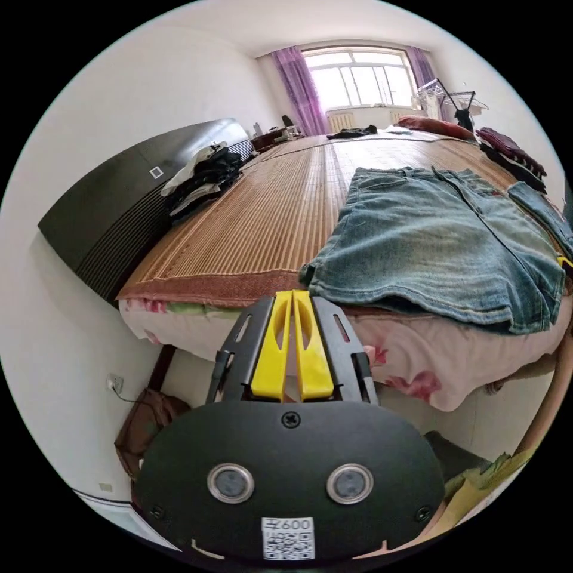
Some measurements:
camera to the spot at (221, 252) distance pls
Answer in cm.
55.3 centimetres
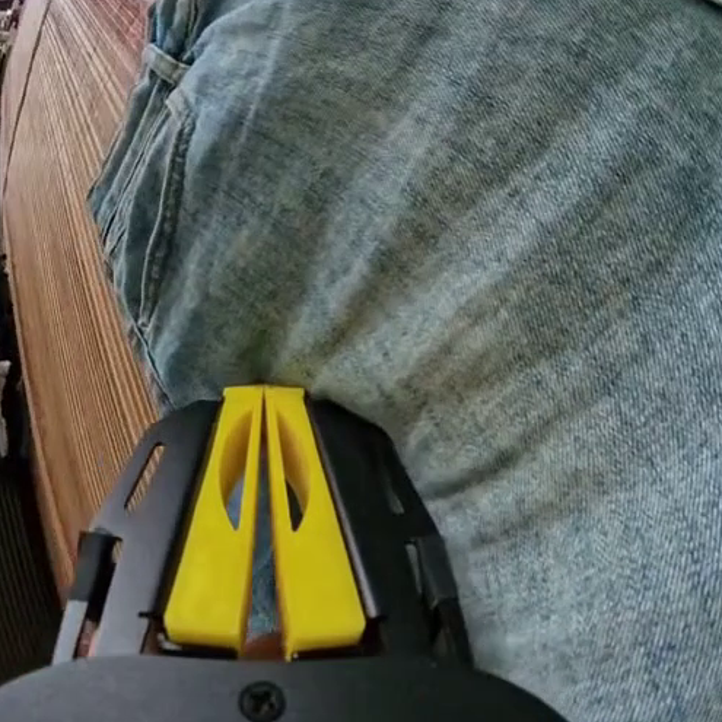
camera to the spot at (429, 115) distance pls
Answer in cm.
17.0 centimetres
